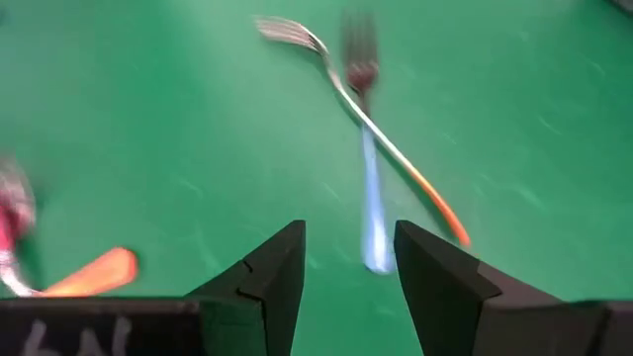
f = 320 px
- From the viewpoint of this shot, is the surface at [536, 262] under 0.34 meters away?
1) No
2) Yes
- 2) Yes
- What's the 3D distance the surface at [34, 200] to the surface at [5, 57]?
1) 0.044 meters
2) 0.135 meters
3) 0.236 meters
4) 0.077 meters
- 2) 0.135 meters
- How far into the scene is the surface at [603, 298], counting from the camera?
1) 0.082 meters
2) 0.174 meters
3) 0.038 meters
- 2) 0.174 meters
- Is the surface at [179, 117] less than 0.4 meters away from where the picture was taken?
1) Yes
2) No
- 1) Yes
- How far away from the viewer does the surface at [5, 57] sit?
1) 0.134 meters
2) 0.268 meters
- 2) 0.268 meters
